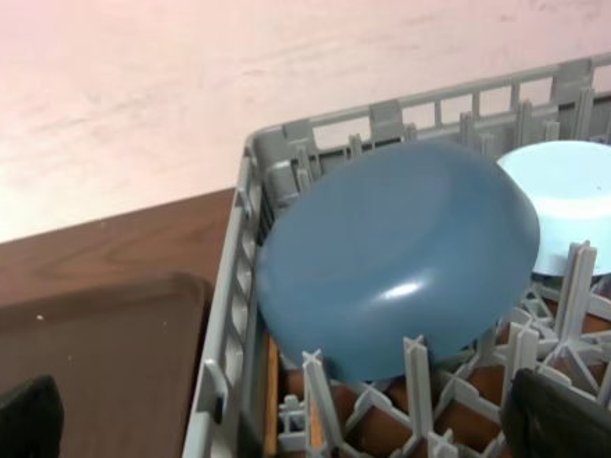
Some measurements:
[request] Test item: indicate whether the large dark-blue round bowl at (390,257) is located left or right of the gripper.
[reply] With respect to the fingers, the large dark-blue round bowl at (390,257) is located on the right.
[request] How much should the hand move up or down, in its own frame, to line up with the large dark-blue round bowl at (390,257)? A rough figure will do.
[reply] In gripper coordinates, the vertical correction needed to align with the large dark-blue round bowl at (390,257) is 0.04 m down.
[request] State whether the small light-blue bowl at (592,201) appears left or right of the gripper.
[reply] The side of the gripper that the small light-blue bowl at (592,201) is on is the right.
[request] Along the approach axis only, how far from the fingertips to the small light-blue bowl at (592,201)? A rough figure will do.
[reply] Looking down the gripper's axis, the fingertips are behind the small light-blue bowl at (592,201) by 0.19 m.
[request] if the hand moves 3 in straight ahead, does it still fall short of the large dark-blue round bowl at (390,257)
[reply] yes
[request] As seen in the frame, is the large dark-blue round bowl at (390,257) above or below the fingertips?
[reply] The large dark-blue round bowl at (390,257) appears above the fingertips in the frame.
